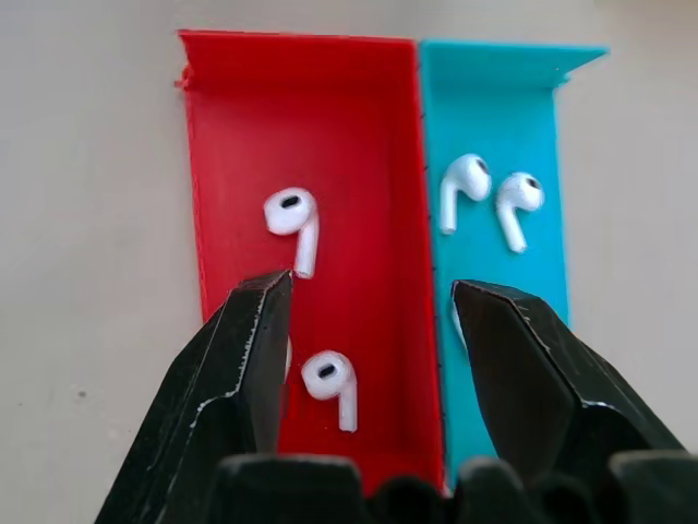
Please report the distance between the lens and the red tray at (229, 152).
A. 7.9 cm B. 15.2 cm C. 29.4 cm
B
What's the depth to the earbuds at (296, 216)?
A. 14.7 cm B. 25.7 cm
A
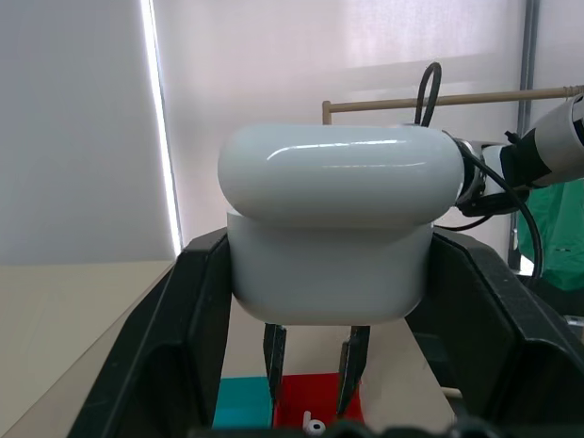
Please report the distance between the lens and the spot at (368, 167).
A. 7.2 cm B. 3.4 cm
A
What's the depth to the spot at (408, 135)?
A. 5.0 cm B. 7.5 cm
B
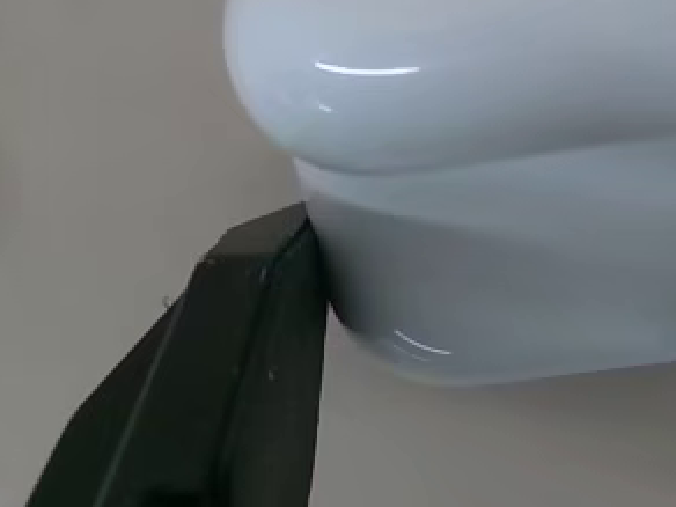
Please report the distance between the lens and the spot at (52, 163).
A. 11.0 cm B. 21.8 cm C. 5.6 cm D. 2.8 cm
A
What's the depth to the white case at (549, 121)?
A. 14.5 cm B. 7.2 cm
B
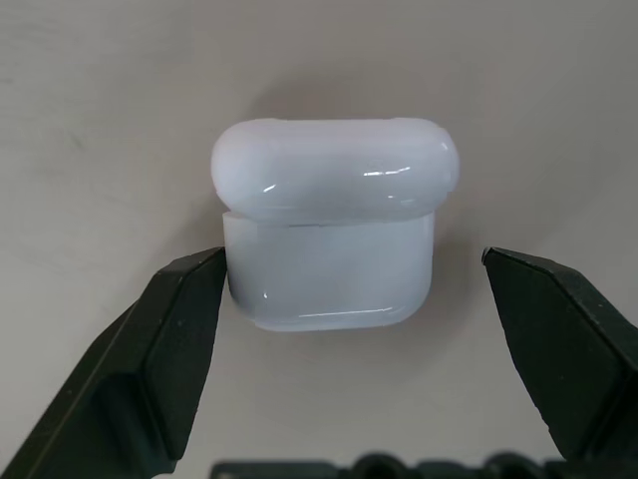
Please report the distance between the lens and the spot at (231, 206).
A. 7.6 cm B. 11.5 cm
A
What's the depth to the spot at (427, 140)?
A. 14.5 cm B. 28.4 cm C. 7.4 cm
C
